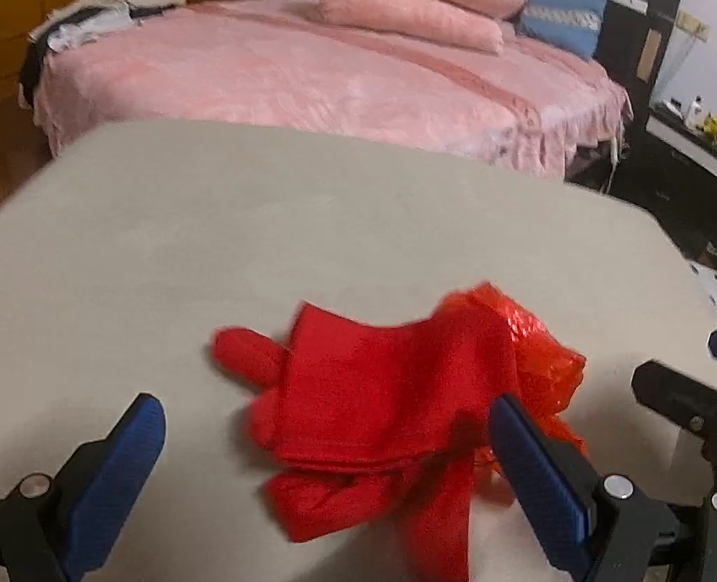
Prompt: what is distance between the point at (431, 83) and the point at (422, 226)
(Unit: inches)
Response: 24.1 in

Prompt: Need depth of the point at (220, 260) from the camera. (Unit: inches)
Response: 8.7 in

Prompt: How distant is the point at (297, 438) from the point at (660, 193), in inches?
Response: 74.1 in

Prompt: How far back from the lens is the point at (660, 193), in inches?
Response: 56.3 in

Prompt: How far apart, point to point, are the point at (205, 65) and the point at (164, 10), in inches?
Response: 40.0 in

Prompt: Which is farther away in this picture, the point at (205, 65) or the point at (431, 83)?
Response: the point at (431, 83)

Prompt: which one closer to camera, the point at (164, 10) or the point at (422, 226)?
Response: the point at (422, 226)

Prompt: Please tell me the depth of the point at (297, 438) as seen from the camera. (Unit: inches)
Response: 5.0 in

